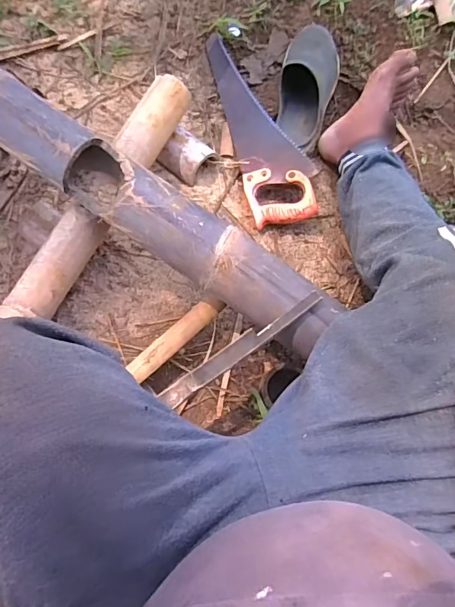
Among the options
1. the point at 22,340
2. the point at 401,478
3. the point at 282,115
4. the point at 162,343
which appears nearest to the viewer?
the point at 22,340

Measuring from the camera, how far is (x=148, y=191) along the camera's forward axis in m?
0.613

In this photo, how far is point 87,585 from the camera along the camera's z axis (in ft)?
1.047

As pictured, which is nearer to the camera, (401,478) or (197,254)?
(401,478)

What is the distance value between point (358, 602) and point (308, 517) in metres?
0.091

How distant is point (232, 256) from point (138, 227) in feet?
0.461

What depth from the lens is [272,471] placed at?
0.428 m

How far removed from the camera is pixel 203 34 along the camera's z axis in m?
0.930

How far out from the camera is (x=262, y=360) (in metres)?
0.715

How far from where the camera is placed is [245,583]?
0.275 metres

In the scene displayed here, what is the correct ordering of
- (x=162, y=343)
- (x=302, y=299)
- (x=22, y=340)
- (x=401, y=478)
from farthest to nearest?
1. (x=162, y=343)
2. (x=302, y=299)
3. (x=401, y=478)
4. (x=22, y=340)

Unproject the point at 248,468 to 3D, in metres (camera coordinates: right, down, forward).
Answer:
(0.021, 0.162, 0.433)

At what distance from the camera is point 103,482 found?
1.053ft

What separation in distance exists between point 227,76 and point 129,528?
83.4 cm

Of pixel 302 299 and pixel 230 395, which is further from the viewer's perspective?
pixel 230 395

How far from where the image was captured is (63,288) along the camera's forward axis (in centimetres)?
69.0

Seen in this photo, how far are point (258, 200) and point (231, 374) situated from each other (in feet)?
1.051

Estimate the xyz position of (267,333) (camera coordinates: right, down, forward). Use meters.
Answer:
(0.054, 0.041, 0.593)

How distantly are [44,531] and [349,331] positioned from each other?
1.231 ft

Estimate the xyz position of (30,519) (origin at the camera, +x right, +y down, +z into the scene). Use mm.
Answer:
(-131, 143, 292)

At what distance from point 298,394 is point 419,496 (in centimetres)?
15.9

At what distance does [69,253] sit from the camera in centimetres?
68.0

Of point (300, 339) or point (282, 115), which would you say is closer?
point (300, 339)
